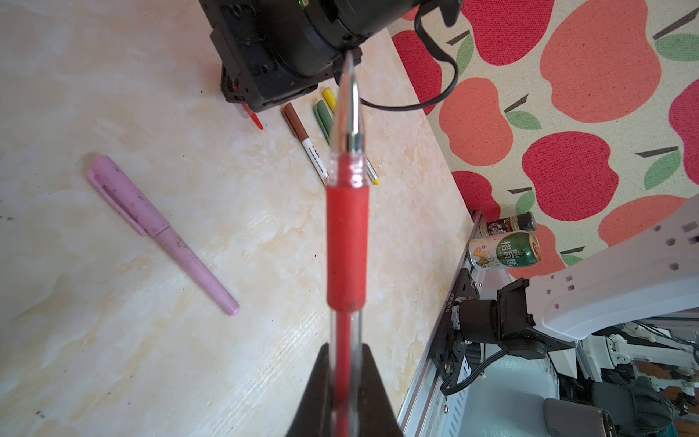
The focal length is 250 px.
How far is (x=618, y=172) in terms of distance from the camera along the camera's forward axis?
1.558ft

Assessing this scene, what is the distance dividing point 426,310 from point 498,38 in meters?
0.495

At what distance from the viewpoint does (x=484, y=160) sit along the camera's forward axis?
0.587 m

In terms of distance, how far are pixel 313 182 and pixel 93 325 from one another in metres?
0.208

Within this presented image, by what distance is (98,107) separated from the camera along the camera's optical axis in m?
0.171

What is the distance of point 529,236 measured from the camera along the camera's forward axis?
467mm

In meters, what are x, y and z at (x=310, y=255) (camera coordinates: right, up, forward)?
(-0.042, -0.037, 0.266)

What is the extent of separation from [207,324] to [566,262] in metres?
0.743

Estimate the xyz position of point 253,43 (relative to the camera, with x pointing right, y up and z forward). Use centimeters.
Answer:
(-6.1, 10.4, 15.3)

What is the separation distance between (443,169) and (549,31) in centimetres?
27.6

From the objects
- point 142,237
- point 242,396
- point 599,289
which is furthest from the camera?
point 599,289

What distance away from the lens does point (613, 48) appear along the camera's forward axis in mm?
409

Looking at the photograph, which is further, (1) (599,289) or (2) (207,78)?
(1) (599,289)

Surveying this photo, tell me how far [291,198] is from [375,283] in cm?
15.2

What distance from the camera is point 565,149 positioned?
0.499 m

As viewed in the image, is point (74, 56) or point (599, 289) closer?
point (74, 56)

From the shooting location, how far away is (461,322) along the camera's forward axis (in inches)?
16.11

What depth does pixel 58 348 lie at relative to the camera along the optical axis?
5.41 inches

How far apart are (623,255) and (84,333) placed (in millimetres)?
428

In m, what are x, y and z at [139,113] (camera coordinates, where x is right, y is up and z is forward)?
(-0.164, 0.076, 0.187)

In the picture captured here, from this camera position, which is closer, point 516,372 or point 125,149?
point 125,149

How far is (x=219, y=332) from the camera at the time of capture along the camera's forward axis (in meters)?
0.193

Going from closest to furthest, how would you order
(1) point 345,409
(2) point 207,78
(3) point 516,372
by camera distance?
(1) point 345,409 < (2) point 207,78 < (3) point 516,372
